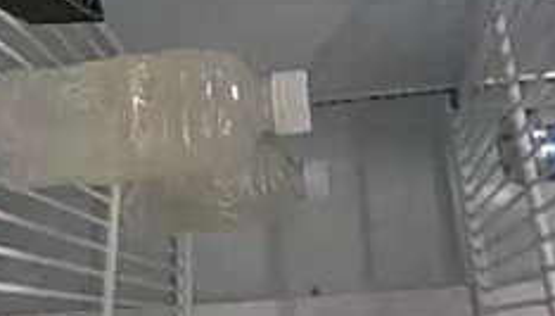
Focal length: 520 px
camera to the spot at (470, 200) longer than camera to the spot at (174, 210)?
Answer:
Yes.
Distance of the spot at (214, 302) from the lens, in cm?
Answer:
51.5 cm.
Could you estimate how far the spot at (1, 153) is from the camera, in cm?
Answer:
23.5 cm.
Tell me the distance between the spot at (169, 10) and the spot at (1, 153). In cm, please.
Answer:
17.9 cm.
Which is closer to the camera if you compare the spot at (48, 153) and the spot at (169, 10)?
Answer:
The spot at (48, 153).
The spot at (190, 229) — depth, in cm?
Answer:
37.8 cm.
